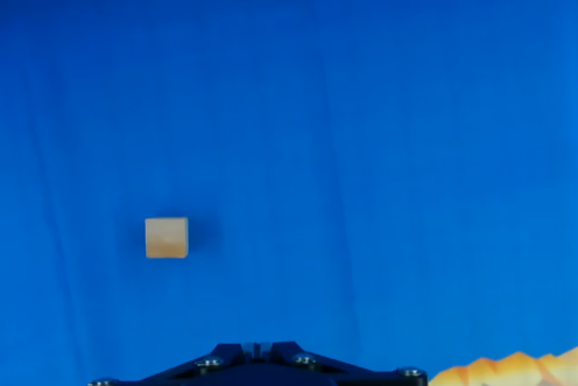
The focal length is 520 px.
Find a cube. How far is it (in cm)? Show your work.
Position in the image: (164, 237)
Edges: (146, 237), (188, 237)
Size in the image = 188 - 146 = 42 px
Real size ≈ 3.3 cm
Depth = focal length · real size / size in the image = 520 · 3.3 / 42 = 40.9 cm
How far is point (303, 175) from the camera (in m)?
0.442
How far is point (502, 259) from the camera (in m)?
0.454
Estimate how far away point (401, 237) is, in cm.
44.9
